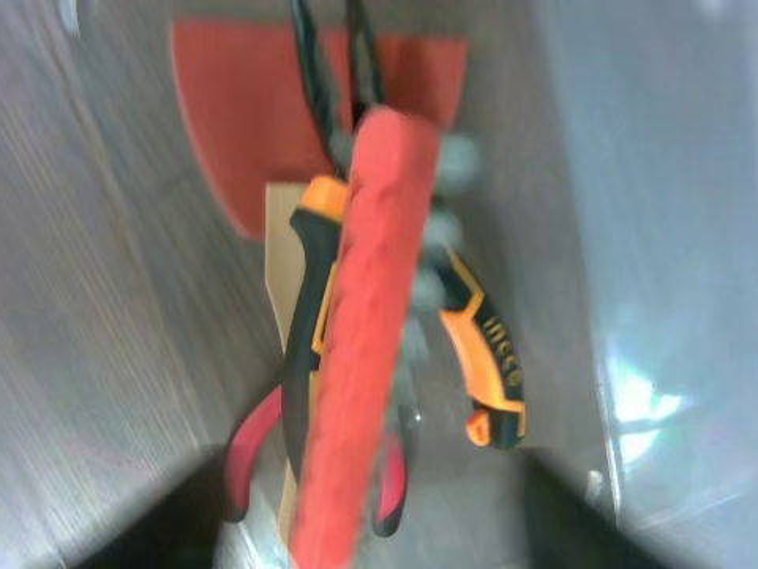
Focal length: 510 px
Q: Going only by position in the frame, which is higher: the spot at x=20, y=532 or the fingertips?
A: the fingertips
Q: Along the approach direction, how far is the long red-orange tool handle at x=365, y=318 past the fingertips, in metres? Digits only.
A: 0.048
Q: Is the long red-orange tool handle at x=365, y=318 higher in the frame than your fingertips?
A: yes
